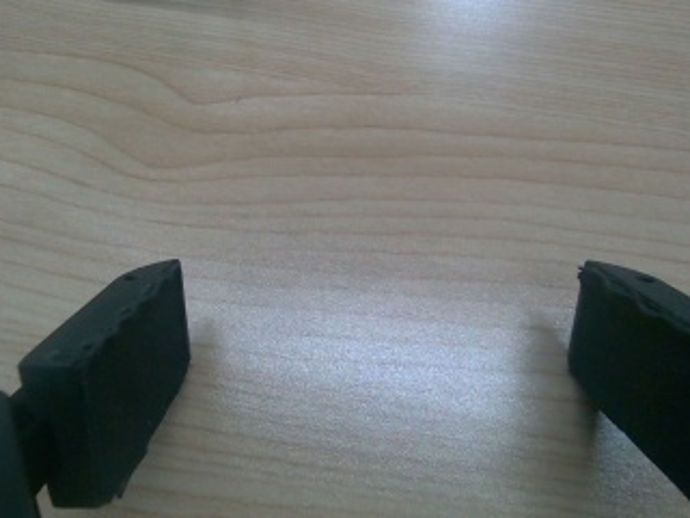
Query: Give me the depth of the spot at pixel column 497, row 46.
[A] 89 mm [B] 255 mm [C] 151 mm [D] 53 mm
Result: [C]
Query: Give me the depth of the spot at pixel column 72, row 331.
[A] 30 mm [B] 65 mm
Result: [B]
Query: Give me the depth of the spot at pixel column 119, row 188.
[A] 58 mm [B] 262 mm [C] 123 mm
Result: [C]
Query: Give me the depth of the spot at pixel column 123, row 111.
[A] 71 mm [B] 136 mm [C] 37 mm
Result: [B]
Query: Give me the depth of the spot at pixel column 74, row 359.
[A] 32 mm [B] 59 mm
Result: [B]
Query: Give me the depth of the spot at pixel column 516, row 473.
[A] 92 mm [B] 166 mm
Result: [A]
